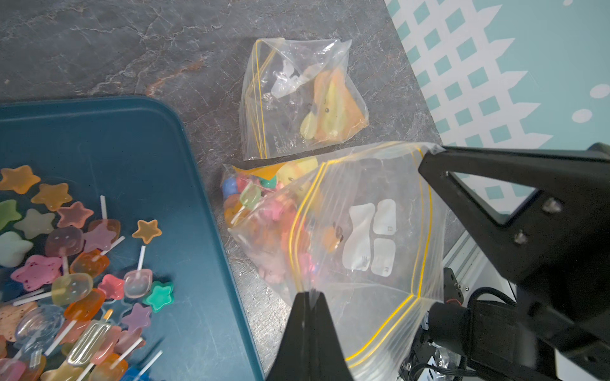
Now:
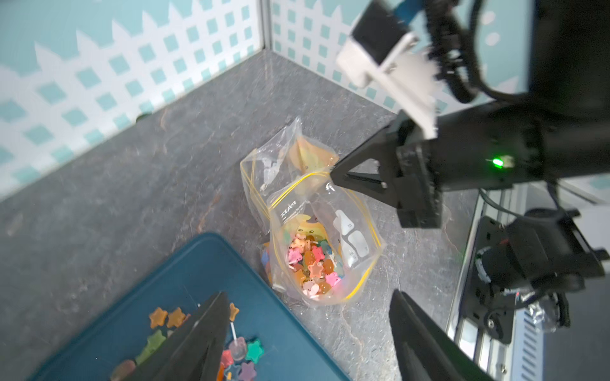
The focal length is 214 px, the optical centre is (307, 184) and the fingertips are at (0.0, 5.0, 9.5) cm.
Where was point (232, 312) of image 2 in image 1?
[150, 231]
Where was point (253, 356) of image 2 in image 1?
[155, 303]
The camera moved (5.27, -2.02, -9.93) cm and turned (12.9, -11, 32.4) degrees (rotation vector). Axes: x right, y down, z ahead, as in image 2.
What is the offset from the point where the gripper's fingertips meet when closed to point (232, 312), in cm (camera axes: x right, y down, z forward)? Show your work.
In image 1: (150, 231)
Lens distortion: small, but non-square pixels can throw off triangulation
Depth: about 29.9 cm
Right of the camera: about -10.6 cm
Down from the camera: about 16.8 cm
Offset = (right, down, depth) - fingertips = (-10.6, 16.8, 29.9) - (0.0, 5.0, 9.5) = (-10.6, 11.8, 20.4) cm
Between the fingers? no
